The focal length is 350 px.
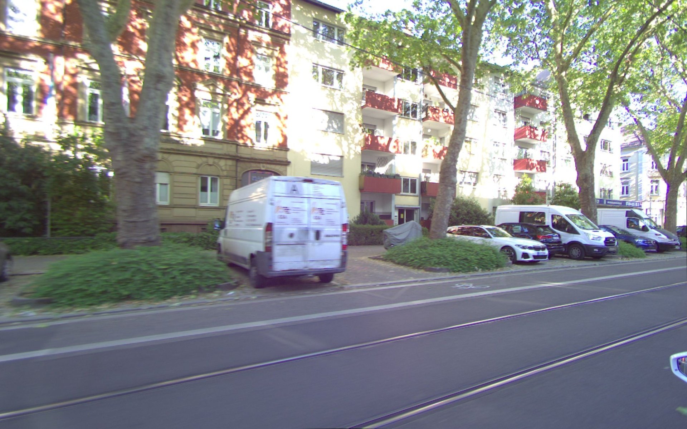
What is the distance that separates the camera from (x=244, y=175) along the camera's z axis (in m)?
20.6

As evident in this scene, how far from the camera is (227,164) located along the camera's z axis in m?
19.5

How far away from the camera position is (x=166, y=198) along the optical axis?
59.9ft

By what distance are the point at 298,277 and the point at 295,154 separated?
13827 mm

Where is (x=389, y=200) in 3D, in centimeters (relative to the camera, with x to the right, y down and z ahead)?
(319, -114, 2579)

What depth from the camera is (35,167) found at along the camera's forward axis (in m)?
12.0

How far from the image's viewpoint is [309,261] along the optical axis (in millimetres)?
7948

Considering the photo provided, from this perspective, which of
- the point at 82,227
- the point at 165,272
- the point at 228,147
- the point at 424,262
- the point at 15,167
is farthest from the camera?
the point at 228,147

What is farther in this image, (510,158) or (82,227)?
(510,158)

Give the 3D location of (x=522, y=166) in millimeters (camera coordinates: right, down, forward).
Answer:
(15980, -4449, 31867)

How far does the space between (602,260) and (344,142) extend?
15475 mm

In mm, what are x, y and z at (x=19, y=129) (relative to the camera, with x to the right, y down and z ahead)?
(-14214, -3665, 15319)

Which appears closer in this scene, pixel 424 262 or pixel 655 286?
pixel 655 286

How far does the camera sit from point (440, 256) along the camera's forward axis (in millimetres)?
11557

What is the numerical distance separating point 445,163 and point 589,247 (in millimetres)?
7895

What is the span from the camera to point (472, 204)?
24416 millimetres

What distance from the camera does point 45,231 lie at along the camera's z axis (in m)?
13.8

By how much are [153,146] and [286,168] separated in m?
14.0

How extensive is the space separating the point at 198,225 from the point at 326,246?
13101 millimetres

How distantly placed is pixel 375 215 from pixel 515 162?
18468 mm

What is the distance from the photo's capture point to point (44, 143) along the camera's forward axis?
43.2 feet

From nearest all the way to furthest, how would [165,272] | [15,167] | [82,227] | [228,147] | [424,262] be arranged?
[165,272] → [424,262] → [15,167] → [82,227] → [228,147]

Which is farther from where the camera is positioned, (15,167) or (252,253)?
(15,167)
